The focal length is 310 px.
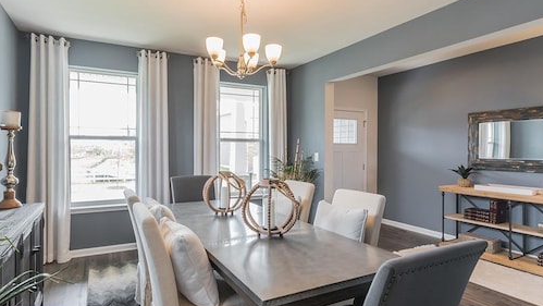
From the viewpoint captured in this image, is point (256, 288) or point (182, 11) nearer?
point (256, 288)

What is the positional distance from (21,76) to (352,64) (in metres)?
4.00

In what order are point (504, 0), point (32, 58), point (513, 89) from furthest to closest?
point (513, 89) → point (32, 58) → point (504, 0)

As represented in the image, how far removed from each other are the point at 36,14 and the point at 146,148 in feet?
6.01

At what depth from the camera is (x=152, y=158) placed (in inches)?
157

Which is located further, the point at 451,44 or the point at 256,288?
the point at 451,44

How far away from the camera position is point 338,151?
5562 mm

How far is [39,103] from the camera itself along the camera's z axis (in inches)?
133

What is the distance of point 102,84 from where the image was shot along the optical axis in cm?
388

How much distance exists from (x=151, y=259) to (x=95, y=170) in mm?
2914

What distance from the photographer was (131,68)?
3952 millimetres

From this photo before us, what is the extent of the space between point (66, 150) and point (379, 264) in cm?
358

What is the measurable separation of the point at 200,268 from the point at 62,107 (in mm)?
3091

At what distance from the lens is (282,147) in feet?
16.6

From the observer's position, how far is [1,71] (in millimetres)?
2769

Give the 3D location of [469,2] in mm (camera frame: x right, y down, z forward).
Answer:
(1697, -1303, 2884)

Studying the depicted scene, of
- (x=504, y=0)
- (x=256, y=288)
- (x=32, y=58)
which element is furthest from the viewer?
(x=32, y=58)

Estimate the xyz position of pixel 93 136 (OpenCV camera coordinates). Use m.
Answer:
(-2.29, -0.21, 3.81)

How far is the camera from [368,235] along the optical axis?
2208 mm

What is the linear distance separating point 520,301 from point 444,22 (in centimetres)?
254

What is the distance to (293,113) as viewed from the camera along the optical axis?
524 centimetres

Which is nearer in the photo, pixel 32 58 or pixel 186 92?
pixel 32 58

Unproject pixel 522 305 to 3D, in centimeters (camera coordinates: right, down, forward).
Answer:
(208, 127, 286)
